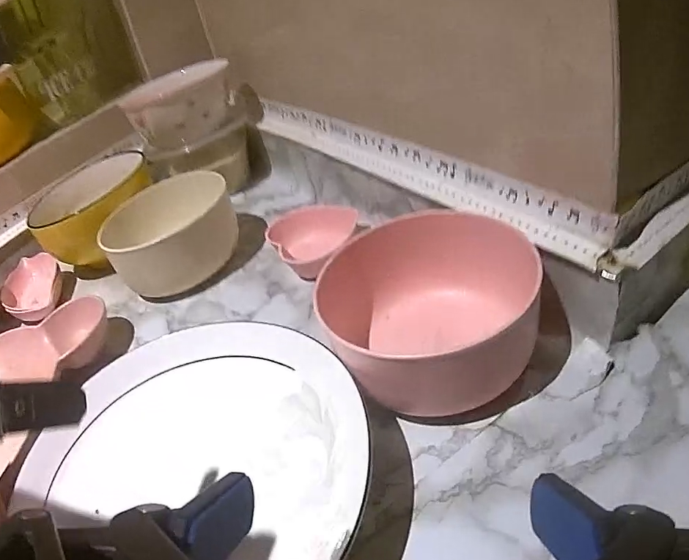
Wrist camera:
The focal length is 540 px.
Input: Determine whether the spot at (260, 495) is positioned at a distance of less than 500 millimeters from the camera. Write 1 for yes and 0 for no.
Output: 1
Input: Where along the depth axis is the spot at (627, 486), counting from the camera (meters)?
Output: 0.207 meters.
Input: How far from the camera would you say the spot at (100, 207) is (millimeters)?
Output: 436 millimeters.
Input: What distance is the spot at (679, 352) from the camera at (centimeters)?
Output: 25.7 centimeters.
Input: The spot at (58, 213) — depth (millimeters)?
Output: 509 millimeters.
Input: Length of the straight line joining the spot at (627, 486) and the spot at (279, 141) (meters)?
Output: 0.414 meters.
